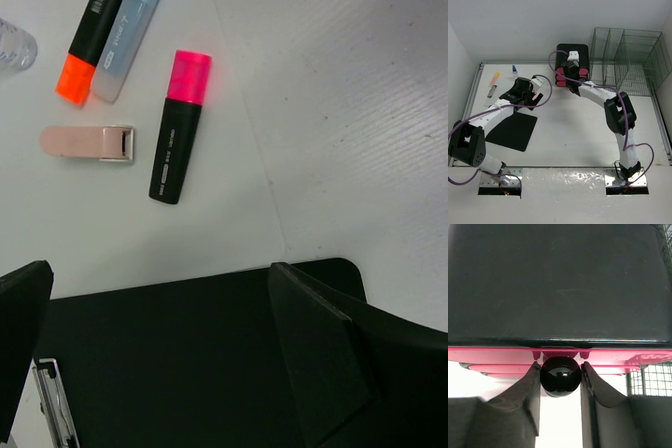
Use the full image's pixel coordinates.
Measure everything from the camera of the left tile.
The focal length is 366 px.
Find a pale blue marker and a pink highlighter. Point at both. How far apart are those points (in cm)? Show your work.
Pale blue marker: pixel (122, 44), depth ≈ 26.1 cm
Pink highlighter: pixel (179, 126), depth ≈ 25.0 cm
Difference across the image ≈ 7.4 cm
Depth difference = 26.1 - 25.0 = 1.1 cm
Total distance = sqrt(difference across the image^2 + depth difference^2) = sqrt(7.4^2 + 1.1^2) = 7.5 cm
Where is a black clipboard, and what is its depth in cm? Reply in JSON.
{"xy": [180, 374], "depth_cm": 29.5}
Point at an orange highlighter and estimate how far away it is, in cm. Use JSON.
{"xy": [85, 48], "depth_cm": 27.1}
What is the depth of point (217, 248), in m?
0.27
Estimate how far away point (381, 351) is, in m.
0.07
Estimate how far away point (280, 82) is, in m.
0.23
